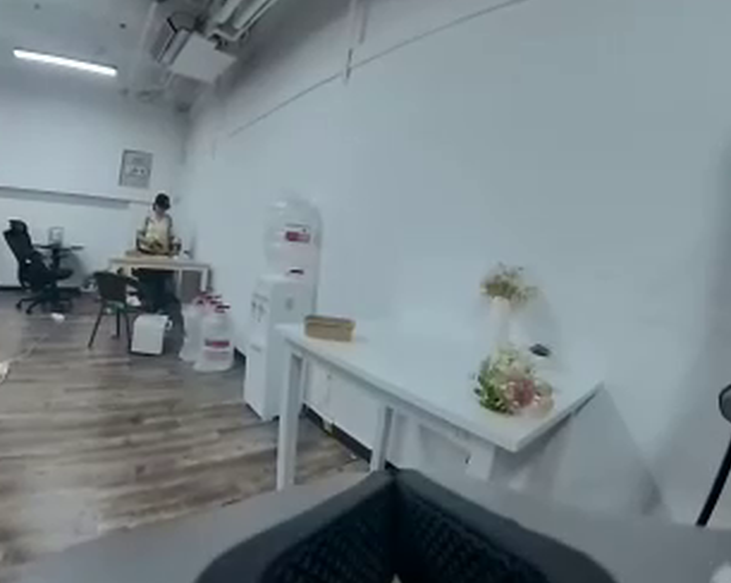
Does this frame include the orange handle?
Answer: No.
Is the spot at (431,56) or is the spot at (290,96) the farther one from the camera? Tell me briefly.
Answer: The spot at (290,96), I'd say.
So how far is the white wall @ (596,146) from the spot at (550,479)? Round it. Tell me briefly.
Answer: Estimated: 1.1m.
